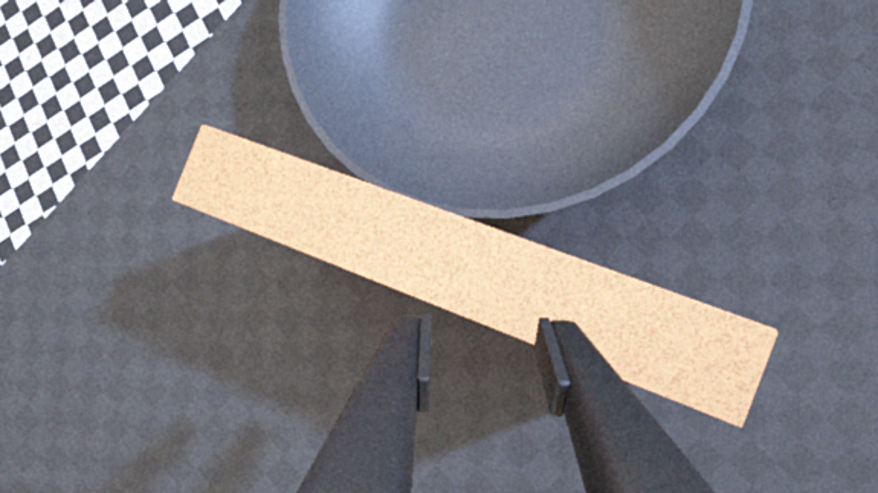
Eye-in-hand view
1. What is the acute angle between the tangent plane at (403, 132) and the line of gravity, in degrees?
around 56°
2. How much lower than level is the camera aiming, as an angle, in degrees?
around 78°
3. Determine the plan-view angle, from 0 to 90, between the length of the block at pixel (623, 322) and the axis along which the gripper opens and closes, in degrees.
around 20°
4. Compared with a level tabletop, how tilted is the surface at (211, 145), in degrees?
around 0°
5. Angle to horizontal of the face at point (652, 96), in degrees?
around 42°
